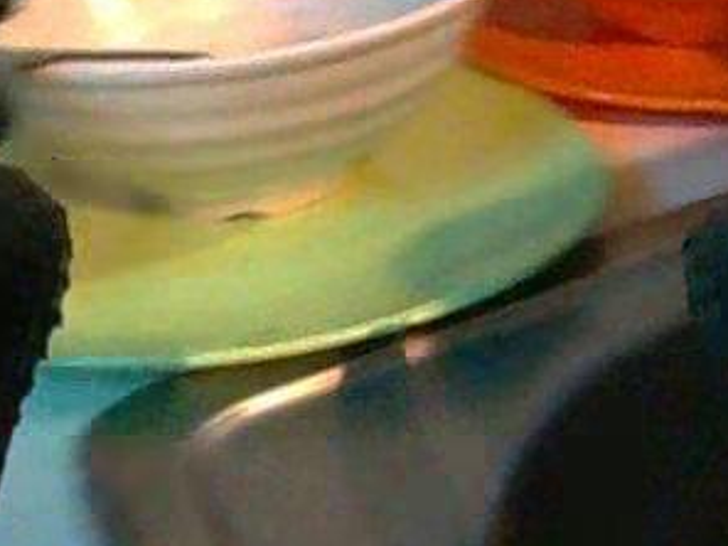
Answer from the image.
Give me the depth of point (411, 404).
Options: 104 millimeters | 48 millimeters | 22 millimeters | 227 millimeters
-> 227 millimeters
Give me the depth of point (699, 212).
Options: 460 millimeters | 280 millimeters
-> 280 millimeters
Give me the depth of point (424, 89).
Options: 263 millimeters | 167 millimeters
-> 263 millimeters
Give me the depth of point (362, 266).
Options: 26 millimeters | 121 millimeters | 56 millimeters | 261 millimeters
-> 261 millimeters
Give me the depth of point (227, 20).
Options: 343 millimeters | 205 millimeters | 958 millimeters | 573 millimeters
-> 343 millimeters
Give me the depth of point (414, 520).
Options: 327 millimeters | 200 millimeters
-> 200 millimeters
